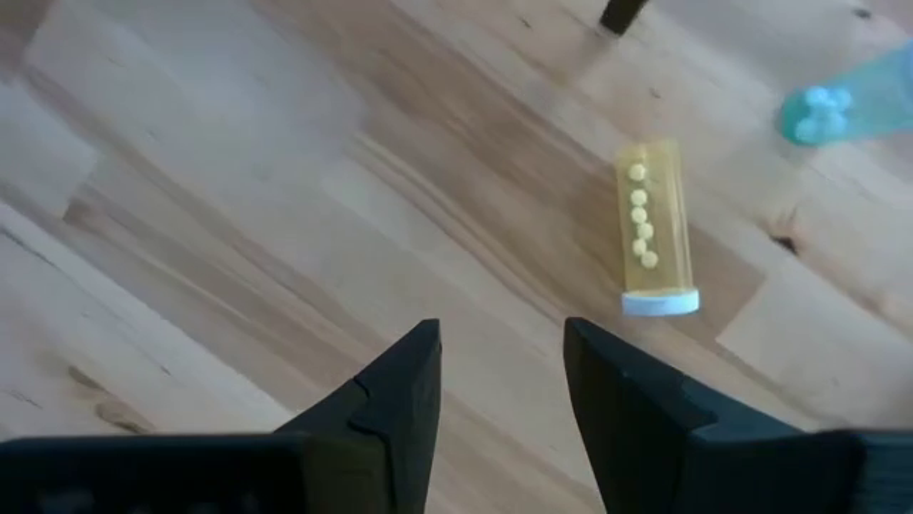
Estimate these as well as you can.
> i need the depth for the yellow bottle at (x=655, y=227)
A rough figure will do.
About 19cm from the camera.
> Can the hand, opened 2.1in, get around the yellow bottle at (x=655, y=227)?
yes
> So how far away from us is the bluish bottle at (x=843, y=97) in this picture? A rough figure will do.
17cm, roughly.
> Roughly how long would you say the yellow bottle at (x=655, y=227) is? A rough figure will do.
Looks like 7cm.
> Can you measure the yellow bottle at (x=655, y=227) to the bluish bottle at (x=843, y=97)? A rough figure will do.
~8cm
